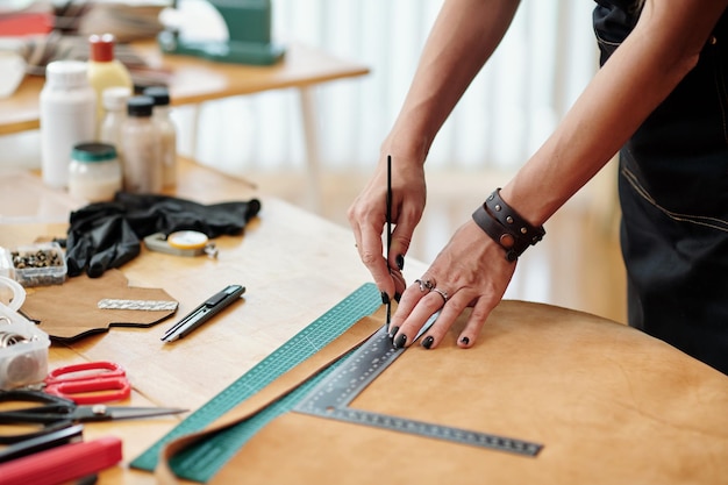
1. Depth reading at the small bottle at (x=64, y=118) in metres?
1.65m
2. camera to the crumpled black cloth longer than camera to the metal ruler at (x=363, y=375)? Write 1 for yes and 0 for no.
1
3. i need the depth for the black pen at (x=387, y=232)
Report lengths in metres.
1.39m
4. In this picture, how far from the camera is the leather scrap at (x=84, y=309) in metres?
1.37m
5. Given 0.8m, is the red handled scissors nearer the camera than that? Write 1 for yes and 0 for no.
0
